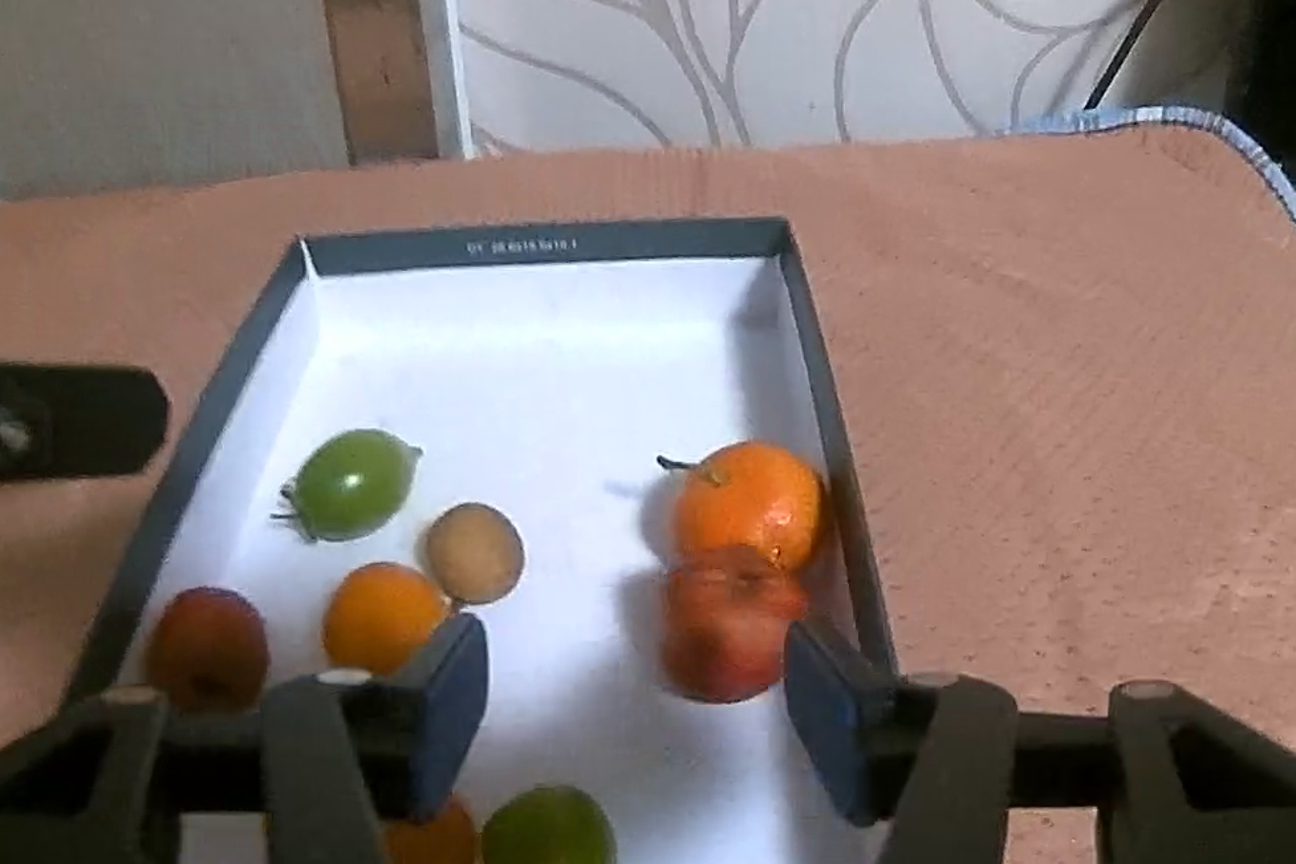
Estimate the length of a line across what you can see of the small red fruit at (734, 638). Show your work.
True span ≈ 3.6 cm
Edges: (733, 701), (736, 545)
Span in pixels = √((736 − 733)² + (701 − 545)²) = 156 px
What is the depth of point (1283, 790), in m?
0.065
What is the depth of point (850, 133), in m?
0.589
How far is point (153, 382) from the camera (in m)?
0.170
